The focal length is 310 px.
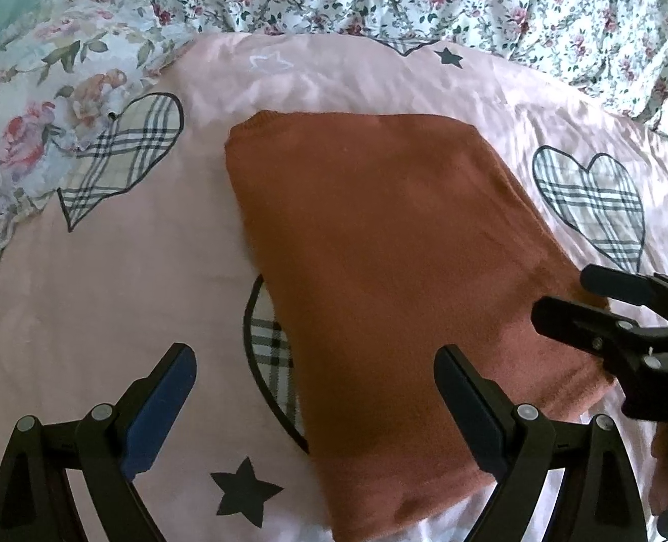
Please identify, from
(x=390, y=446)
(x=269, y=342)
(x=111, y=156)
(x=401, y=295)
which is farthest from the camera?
(x=111, y=156)

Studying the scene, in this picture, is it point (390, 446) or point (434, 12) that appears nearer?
point (390, 446)

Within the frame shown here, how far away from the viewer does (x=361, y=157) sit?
0.234 metres

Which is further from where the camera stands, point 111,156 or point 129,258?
point 111,156

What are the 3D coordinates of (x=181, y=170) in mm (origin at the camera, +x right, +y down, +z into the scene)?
(-145, -96, 263)

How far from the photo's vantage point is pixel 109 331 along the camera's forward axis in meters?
0.191

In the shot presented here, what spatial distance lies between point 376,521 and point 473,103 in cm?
41.1

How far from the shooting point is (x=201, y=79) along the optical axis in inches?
11.46

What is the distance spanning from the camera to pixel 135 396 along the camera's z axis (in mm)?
67

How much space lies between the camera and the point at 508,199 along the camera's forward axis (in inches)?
8.84

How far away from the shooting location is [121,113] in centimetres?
28.1

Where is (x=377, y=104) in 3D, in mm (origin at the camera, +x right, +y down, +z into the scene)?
(49, -176, 297)

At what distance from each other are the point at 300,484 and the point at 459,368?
135mm

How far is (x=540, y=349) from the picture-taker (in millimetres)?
171

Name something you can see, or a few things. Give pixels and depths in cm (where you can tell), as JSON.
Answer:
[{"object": "pink bedsheet", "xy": [78, 303], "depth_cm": 19.6}, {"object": "rust-brown garment", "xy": [386, 273], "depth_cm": 18.6}, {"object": "flowered pillow", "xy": [33, 136]}]

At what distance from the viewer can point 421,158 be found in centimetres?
23.8

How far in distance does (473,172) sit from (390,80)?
6.64 inches

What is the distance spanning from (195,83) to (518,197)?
35.7cm
